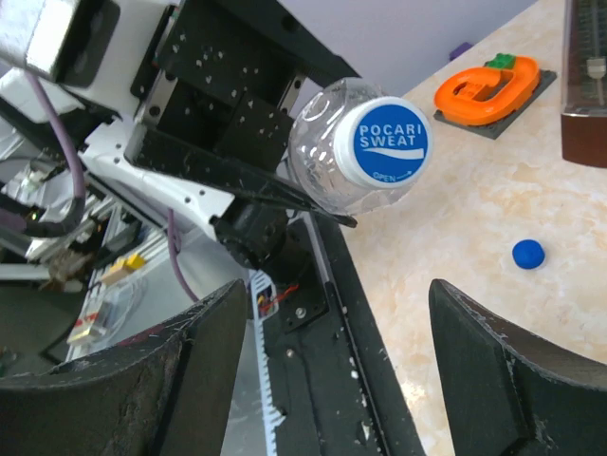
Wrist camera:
- From the point of view of a person staring straight into this camera, is the blue cap located at (528, 252) toward their right or left?
- left
- Mirror the photo across its vertical centre line. From the blue cap located at (528, 252), which way is the white cap located at (383, 135) now, right or left?
- right
